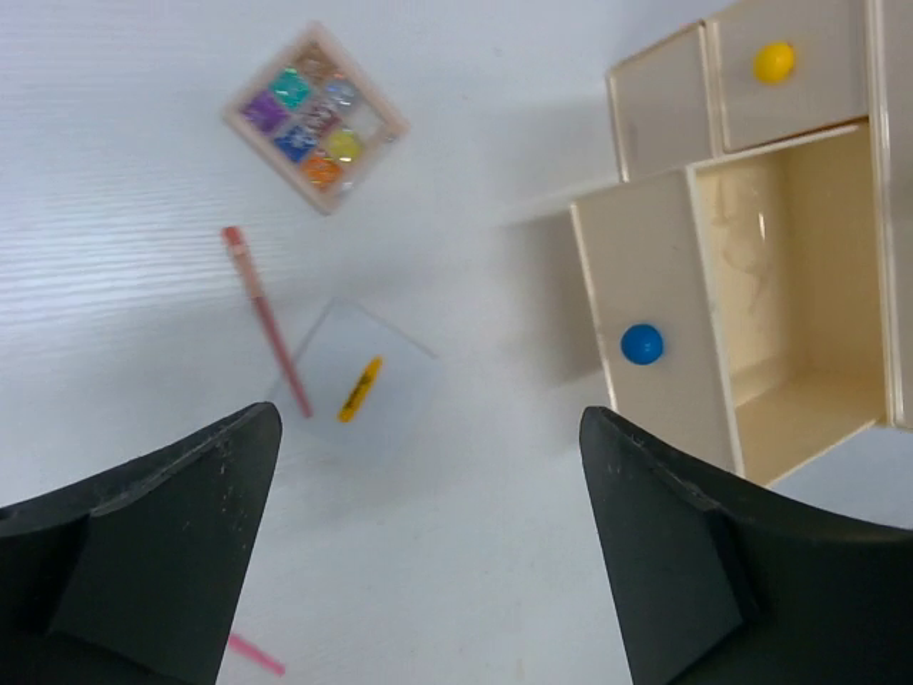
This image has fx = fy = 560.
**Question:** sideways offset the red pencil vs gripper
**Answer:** 92 millimeters to the left

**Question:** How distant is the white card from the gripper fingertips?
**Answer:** roughly 168 millimeters

